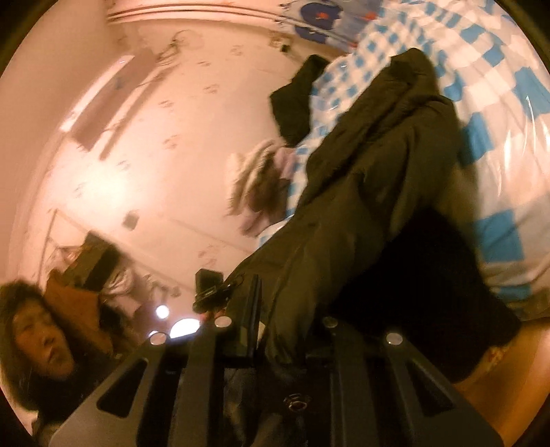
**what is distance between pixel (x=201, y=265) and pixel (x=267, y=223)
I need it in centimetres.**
The distance is about 45.9 cm.

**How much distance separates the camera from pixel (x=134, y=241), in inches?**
About 38.8 in.

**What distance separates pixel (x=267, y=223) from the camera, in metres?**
0.901 m.

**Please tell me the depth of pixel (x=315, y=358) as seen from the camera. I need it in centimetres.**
About 6.9 cm from the camera.

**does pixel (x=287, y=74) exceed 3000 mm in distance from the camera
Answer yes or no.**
No.

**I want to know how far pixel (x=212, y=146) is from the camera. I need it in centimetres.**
117.6 cm, roughly.

